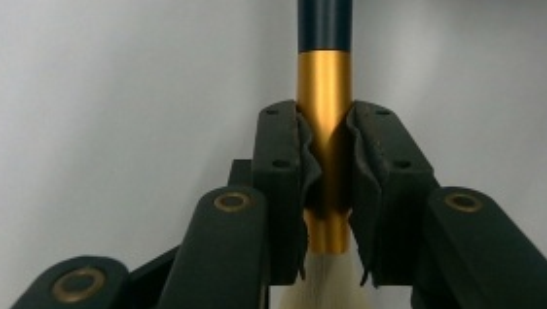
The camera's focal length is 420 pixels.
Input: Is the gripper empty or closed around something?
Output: Closed around something
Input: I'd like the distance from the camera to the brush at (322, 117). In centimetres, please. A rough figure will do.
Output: It's roughly 9 cm from the lens.
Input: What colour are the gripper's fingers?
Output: Black or dark grey
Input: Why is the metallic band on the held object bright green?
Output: It's gold, not green
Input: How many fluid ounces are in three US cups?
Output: Three US cups hold 24 US fluid ounces.
